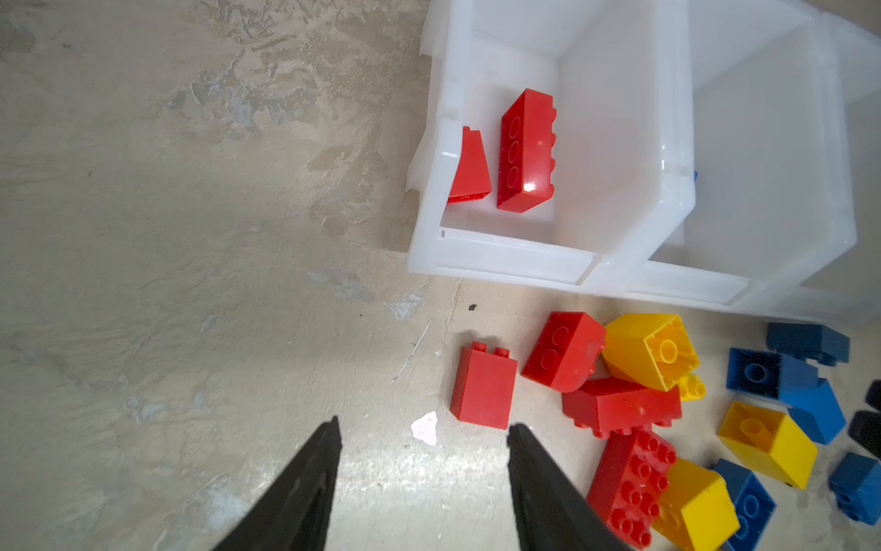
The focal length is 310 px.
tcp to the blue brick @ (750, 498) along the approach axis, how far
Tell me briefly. Approximately 0.060 m.
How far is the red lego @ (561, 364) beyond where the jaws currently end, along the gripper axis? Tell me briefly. Estimated 0.072 m.
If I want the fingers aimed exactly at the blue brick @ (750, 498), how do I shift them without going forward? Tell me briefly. 0.226 m to the right and 0.142 m down should do it.
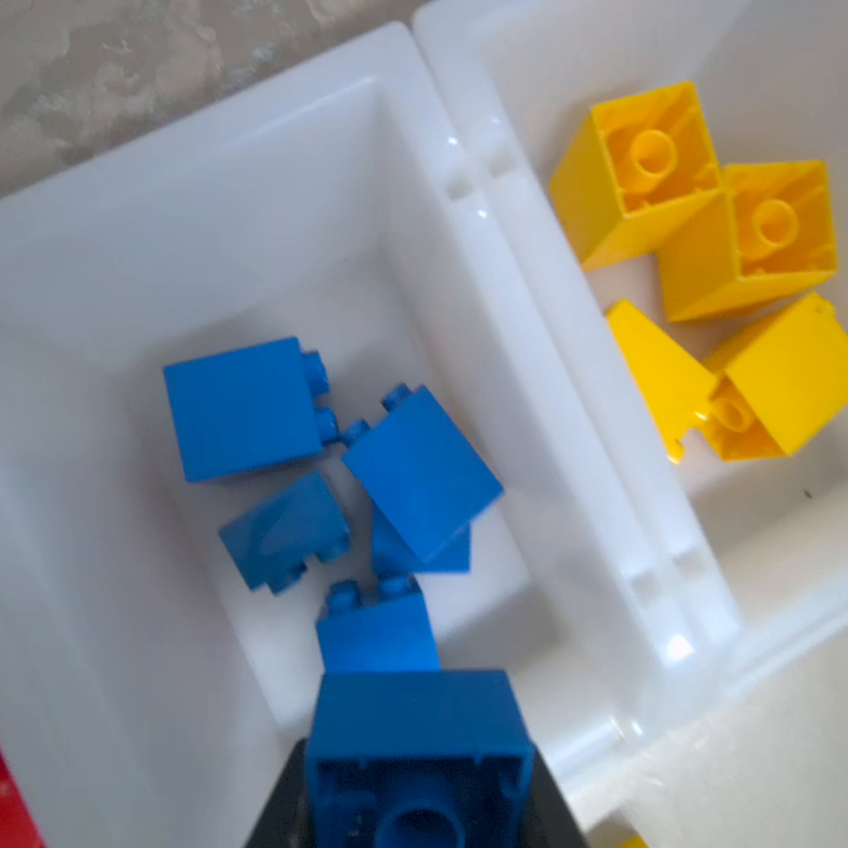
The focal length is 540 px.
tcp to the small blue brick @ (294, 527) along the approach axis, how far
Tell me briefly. Approximately 0.072 m.
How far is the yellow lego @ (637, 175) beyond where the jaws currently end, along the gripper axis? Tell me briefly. Estimated 0.112 m.
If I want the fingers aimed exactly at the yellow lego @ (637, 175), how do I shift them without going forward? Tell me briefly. 0.063 m to the right and 0.088 m up should do it.
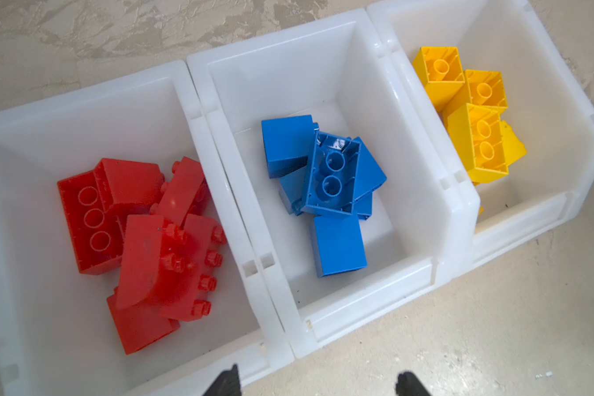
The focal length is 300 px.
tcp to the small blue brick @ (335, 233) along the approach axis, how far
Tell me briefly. Approximately 0.119 m.
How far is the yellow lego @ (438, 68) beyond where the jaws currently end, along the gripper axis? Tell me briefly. Estimated 0.209 m.
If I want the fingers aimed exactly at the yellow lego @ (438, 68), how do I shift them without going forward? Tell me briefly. 0.101 m to the right and 0.083 m up should do it.
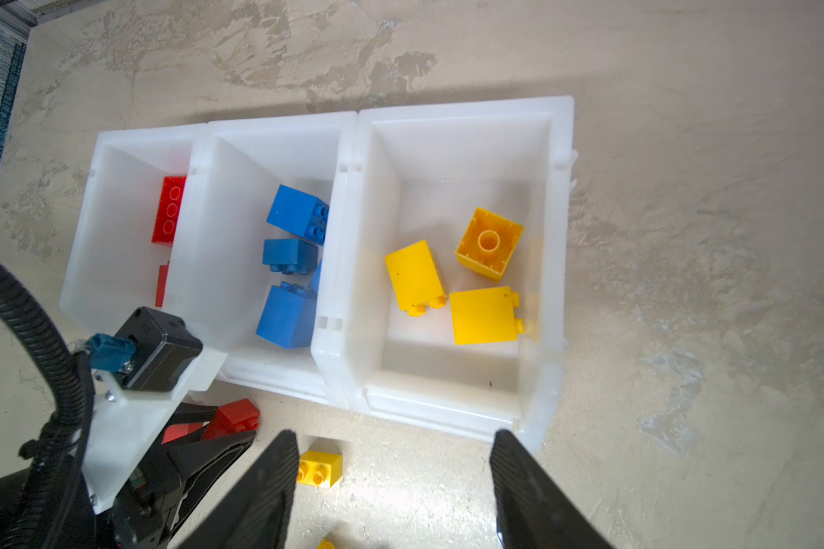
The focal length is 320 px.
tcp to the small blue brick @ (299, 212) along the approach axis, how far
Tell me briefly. Approximately 0.185 m.
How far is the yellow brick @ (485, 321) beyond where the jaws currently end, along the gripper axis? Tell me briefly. Estimated 0.104 m.
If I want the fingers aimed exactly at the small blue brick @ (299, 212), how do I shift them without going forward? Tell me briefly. 0.074 m to the left and 0.014 m up should do it.
